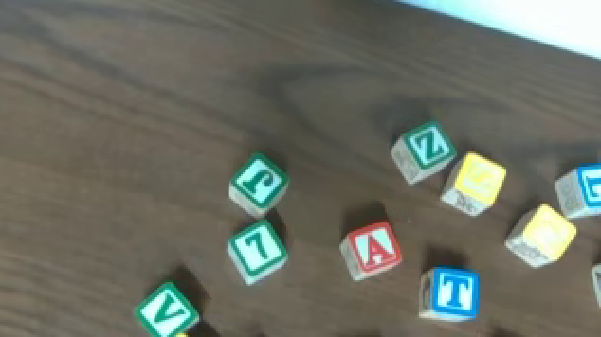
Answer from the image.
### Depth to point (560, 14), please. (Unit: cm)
48.7 cm.

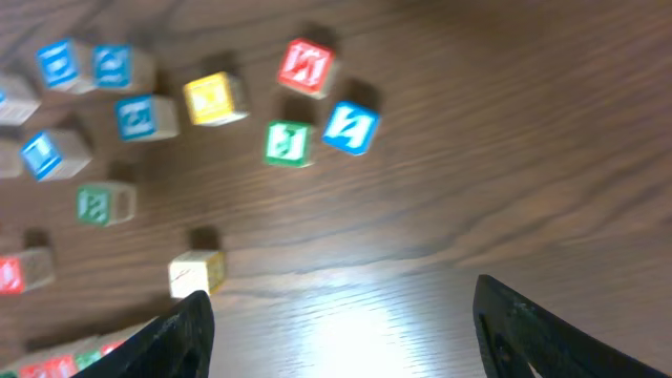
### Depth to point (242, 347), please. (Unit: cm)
30.2 cm.

